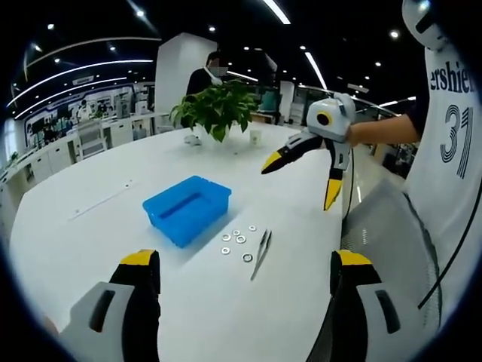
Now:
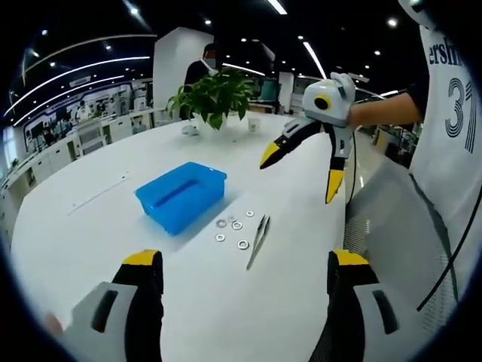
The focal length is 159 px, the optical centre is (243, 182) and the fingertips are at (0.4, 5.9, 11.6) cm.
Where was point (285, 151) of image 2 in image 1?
[287, 161]
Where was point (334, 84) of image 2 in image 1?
[335, 102]
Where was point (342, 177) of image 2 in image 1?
[340, 187]
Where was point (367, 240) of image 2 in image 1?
[362, 252]
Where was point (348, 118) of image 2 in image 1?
[347, 134]
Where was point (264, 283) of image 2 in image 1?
[267, 292]
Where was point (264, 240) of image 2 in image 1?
[267, 253]
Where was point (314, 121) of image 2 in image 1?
[316, 136]
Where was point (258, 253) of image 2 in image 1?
[261, 265]
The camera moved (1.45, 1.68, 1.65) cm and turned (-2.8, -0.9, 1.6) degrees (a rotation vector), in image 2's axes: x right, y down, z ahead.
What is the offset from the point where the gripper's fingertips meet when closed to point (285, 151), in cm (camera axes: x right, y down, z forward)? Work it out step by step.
In image 1: (287, 161)
Lens distortion: small
Without the rotation = (287, 161) rotated by (2.8, 0.9, -1.6) degrees = (289, 152)
Shift in x = 289 - 285 = 4 px, too small to triangulate
Estimated depth ≈ 26.3 cm
Right of the camera ≈ 7.3 cm
Down from the camera ≈ -5.2 cm
Offset = (right, down, depth) - fingertips = (7.3, -5.2, 26.3) - (0.4, 5.9, 11.6) = (6.9, -11.1, 14.7) cm
Would closing now pinch that exact spot? no
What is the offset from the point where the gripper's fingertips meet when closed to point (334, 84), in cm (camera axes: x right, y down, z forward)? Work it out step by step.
In image 1: (335, 102)
Lens distortion: too large to triangulate
Estimated depth ≈ 17.9 cm
Right of the camera ≈ 13.9 cm
Down from the camera ≈ -15.0 cm
Offset = (right, down, depth) - fingertips = (13.9, -15.0, 17.9) - (0.4, 5.9, 11.6) = (13.5, -20.9, 6.3) cm
Would closing now pinch that exact spot? no
